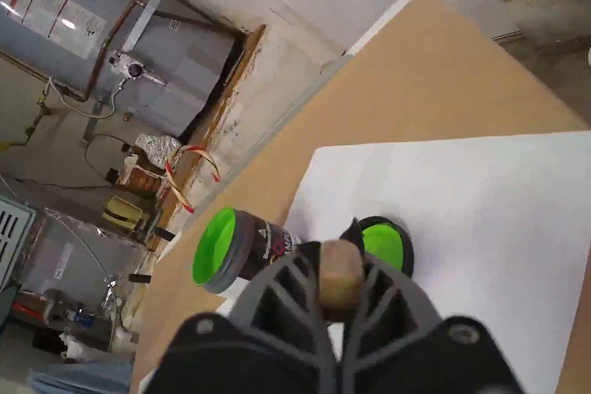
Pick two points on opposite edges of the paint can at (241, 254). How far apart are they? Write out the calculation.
Actual size ≈ 6.4 cm
Edges: (222, 291), (261, 218)
Size in the image = √((261 − 222)² + (291 − 218)²) = 83 px
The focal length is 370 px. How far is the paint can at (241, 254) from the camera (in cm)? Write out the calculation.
Distance from the camera = focal length × actual size / size in the image = 370 × 6.4 / 83 = 28.5 cm
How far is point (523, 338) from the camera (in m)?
0.163
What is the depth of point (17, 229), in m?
1.158
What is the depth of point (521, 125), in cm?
22.3
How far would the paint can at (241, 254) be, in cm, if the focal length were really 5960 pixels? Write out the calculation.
Distance from the camera = focal length × actual size / size in the image = 5960 × 6.4 / 83 = 459.6 cm
